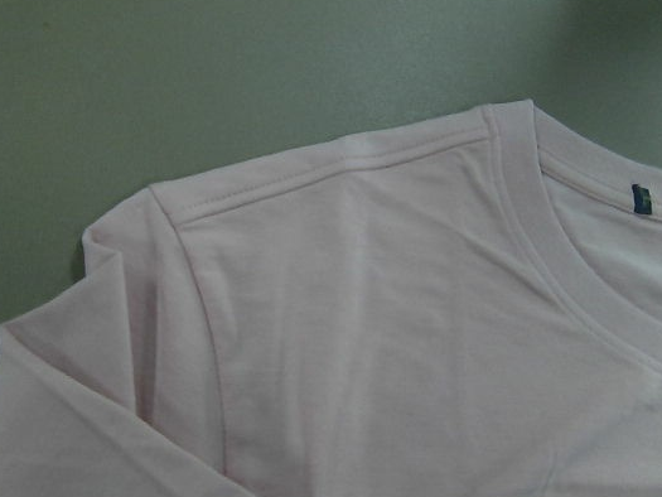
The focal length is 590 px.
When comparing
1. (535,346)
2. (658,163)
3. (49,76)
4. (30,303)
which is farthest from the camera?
(658,163)

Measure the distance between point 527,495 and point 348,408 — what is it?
67 mm

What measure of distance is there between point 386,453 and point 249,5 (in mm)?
168

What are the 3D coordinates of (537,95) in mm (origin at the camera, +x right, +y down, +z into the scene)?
(86, -64, 248)

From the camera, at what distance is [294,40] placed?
0.224 meters

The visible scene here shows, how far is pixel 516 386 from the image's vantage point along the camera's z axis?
0.206 meters

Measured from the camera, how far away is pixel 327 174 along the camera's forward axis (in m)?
0.210

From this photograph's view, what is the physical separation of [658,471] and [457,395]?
0.265 feet

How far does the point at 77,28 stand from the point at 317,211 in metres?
0.105

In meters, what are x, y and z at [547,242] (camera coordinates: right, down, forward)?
(0.083, -0.002, 0.228)

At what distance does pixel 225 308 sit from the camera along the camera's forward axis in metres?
0.186

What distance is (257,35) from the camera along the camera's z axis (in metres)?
0.220

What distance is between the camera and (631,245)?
0.238 metres

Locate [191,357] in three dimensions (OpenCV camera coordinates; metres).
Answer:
(-0.043, 0.034, 0.179)

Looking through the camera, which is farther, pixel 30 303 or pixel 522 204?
pixel 522 204

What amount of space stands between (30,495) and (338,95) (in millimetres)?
165

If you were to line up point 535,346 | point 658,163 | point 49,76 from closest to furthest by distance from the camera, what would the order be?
1. point 49,76
2. point 535,346
3. point 658,163

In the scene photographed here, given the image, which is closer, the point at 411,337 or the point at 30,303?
the point at 30,303

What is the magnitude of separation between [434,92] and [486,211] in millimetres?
52

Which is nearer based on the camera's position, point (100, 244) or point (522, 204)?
point (100, 244)

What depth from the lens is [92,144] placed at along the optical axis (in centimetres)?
19.0

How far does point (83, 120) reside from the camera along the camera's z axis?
0.192 meters

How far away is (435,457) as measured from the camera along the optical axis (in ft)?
0.626
